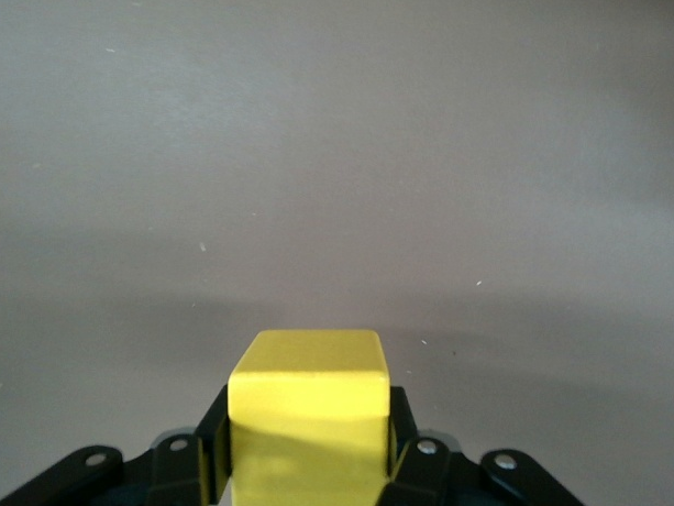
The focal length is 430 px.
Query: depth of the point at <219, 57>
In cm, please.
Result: It's roughly 27.9 cm from the lens.
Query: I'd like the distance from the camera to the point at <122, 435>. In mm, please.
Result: 323 mm or so.
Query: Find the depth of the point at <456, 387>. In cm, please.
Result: Approximately 29.8 cm.
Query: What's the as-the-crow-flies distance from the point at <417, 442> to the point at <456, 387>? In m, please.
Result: About 0.197 m apart.
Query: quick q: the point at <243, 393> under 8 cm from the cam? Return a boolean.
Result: False
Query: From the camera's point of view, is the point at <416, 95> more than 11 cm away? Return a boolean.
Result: True
